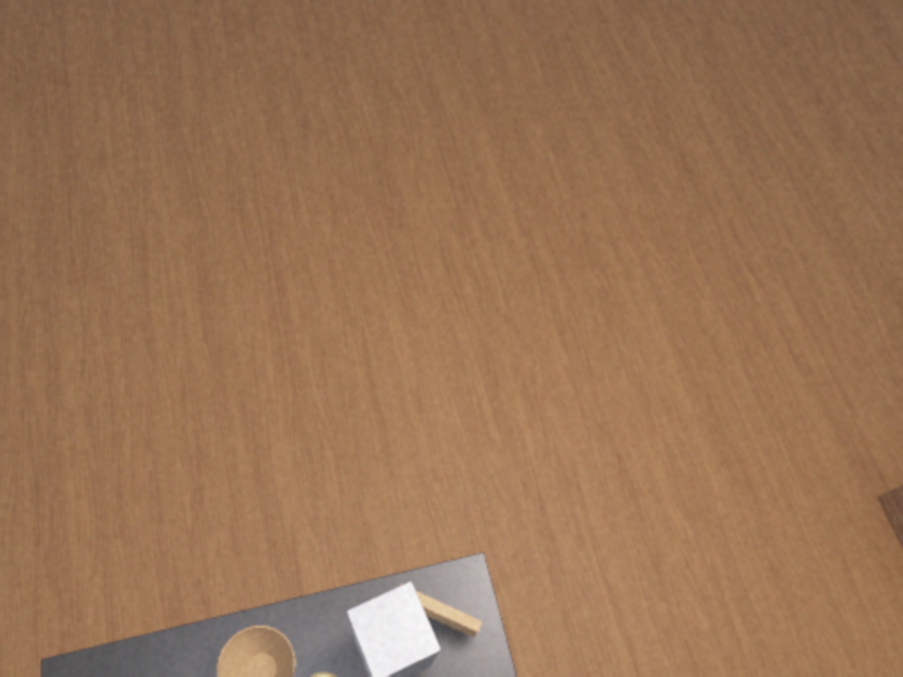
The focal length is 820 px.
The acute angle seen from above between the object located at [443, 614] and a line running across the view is 23 deg.
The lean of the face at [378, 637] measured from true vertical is 90 deg.
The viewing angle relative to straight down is 27 deg.
